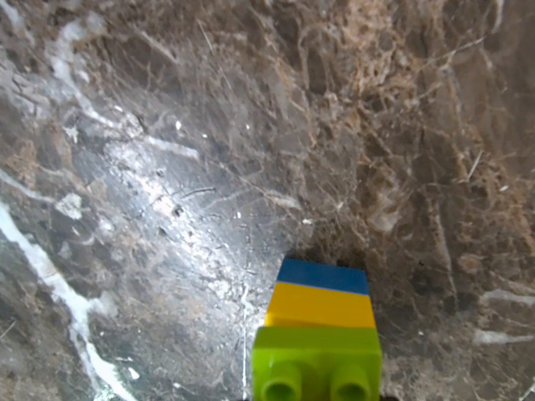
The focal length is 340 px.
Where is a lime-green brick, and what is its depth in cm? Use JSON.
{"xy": [315, 367], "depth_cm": 8.2}
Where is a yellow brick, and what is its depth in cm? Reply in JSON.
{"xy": [302, 306], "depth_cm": 10.1}
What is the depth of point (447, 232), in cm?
12.5
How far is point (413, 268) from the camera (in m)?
0.129
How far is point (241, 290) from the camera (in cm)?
13.5
